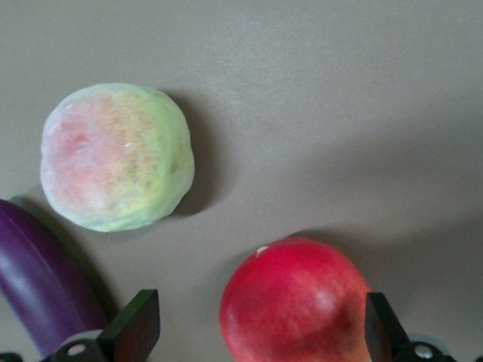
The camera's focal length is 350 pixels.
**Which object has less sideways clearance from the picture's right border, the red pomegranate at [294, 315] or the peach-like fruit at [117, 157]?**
the red pomegranate

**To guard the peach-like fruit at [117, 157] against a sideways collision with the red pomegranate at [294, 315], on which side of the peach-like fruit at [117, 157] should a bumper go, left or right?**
right

